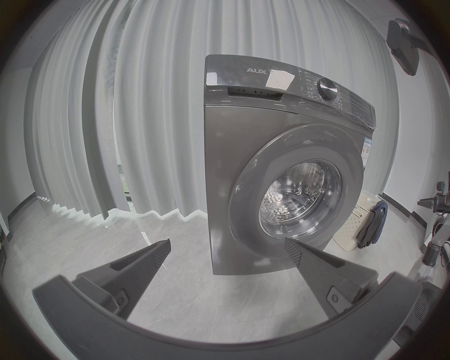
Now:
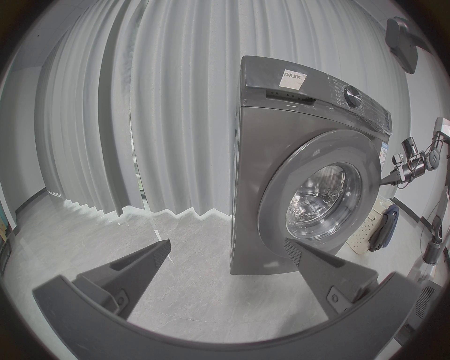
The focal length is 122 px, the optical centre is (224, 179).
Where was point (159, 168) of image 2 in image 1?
[143, 170]
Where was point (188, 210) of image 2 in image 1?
[173, 211]
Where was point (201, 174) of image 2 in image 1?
[184, 174]
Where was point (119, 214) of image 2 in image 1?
[104, 217]
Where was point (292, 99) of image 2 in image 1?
[260, 95]
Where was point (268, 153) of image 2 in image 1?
[234, 151]
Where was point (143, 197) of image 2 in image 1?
[129, 199]
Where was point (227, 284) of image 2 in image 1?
[210, 284]
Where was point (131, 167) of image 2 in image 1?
[115, 170]
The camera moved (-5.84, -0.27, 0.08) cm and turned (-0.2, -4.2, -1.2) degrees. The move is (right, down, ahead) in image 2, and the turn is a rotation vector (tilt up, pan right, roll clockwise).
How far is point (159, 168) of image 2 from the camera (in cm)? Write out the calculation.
In image 1: (143, 170)
Lens distortion: too large to triangulate
Depth by eye: about 83.9 cm
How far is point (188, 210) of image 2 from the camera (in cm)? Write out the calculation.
In image 1: (173, 211)
Lens distortion: small
Without the rotation = (173, 211) rotated by (0.2, 4.2, 1.2) degrees = (183, 209)
Shift in x = 183 - 188 = -5 px, too small to triangulate
Depth by eye: about 101.0 cm
